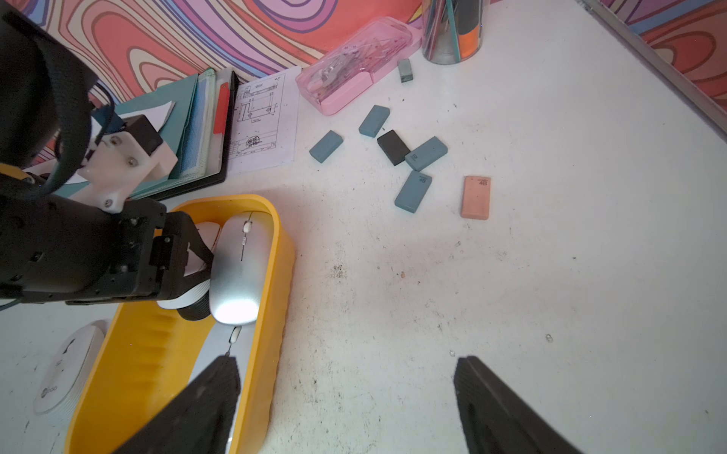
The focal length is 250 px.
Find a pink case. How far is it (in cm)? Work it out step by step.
Position in the image: (352, 67)
Endpoints: (308, 100), (407, 25)
Apparent size = sqrt((407 - 308)^2 + (100 - 25)^2) = 124 px
True size: about 20.5 cm
Distance from the camera = focal length * true size / apparent size = 250 * 20.5 / 124 = 41.3 cm
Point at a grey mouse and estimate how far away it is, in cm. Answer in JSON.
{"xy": [238, 271], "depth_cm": 24.5}
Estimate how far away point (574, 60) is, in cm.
33.6
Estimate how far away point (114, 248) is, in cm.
18.4
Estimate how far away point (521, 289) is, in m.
0.238
